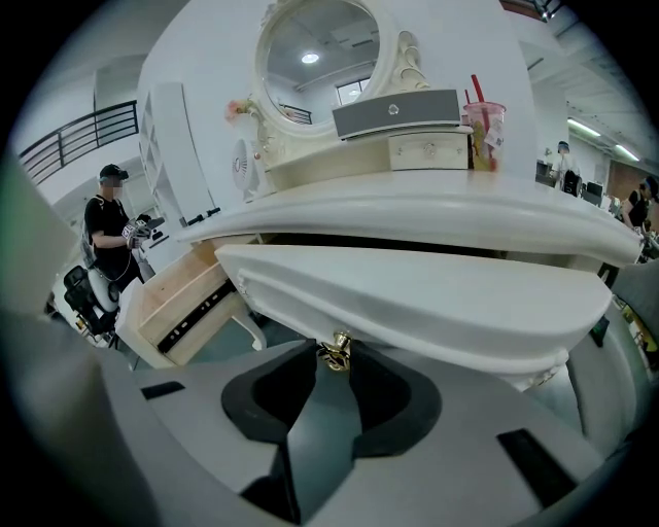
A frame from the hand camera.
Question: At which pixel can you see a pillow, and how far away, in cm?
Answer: This photo doesn't show any pillow.

Question: What distance is the small gold knob from the camera at (cm)?
Answer: The small gold knob sits about 10.7 cm away.

